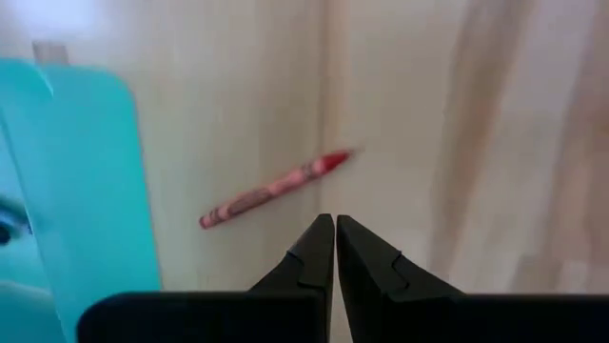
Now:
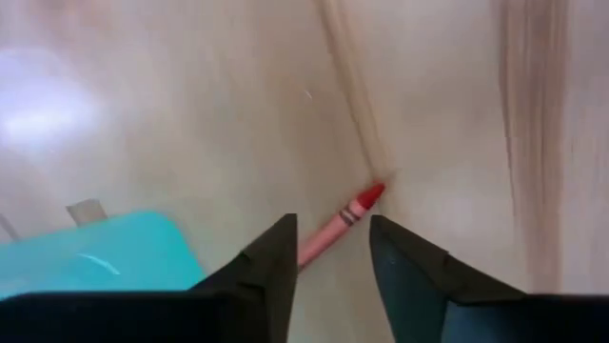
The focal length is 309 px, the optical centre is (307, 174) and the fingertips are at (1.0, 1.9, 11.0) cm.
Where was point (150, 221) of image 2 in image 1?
[109, 83]
